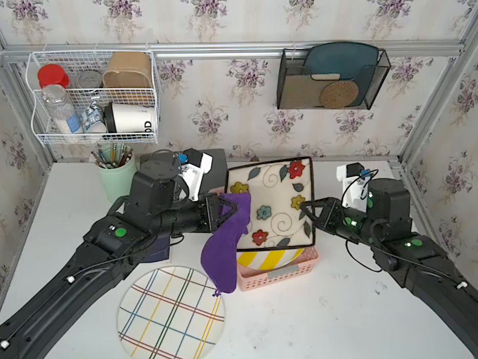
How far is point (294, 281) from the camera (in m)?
0.946
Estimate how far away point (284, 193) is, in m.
0.852
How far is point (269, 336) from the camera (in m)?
0.871
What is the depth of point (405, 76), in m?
1.056
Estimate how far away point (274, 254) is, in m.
0.944
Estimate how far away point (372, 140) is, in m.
1.236
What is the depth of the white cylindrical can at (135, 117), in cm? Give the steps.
Actual span ≈ 11.2 cm
Edge pixels: (113, 117), (157, 117)
Span in pixels = 157 - 113 = 44 px
Focal length ≈ 370 px
Distance = focal length · actual span / span in pixels = 370 · 11.2 / 44 = 94.2 cm
